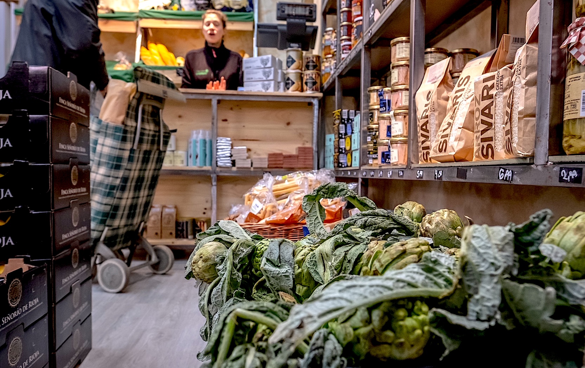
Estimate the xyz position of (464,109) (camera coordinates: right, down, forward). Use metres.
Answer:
(0.47, -0.20, 1.05)

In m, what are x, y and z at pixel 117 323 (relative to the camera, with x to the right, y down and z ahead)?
(-0.98, 0.78, 2.17)

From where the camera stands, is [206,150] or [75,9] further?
[206,150]

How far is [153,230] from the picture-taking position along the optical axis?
11.9ft

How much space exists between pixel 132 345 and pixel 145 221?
1259 millimetres

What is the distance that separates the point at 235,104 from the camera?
12.4ft

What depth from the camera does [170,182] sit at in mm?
3841

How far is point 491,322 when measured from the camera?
0.34m

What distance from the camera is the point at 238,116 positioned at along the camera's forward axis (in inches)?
149

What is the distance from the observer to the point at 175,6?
4.47m

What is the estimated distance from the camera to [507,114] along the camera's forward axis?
85 cm

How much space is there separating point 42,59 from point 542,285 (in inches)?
112

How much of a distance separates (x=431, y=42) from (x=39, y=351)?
89.4 inches

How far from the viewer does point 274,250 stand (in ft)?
2.19

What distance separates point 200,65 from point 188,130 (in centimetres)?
69

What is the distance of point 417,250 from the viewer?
19.0 inches

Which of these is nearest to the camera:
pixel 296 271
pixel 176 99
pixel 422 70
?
pixel 296 271

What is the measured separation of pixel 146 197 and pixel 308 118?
1.73 meters

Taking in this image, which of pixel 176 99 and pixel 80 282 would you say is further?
pixel 176 99

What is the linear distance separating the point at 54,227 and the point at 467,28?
6.32ft

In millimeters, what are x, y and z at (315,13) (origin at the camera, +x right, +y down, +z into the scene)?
(218, -1640, 3706)

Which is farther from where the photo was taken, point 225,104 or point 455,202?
point 225,104

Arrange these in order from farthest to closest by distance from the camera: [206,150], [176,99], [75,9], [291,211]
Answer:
[206,150], [176,99], [75,9], [291,211]
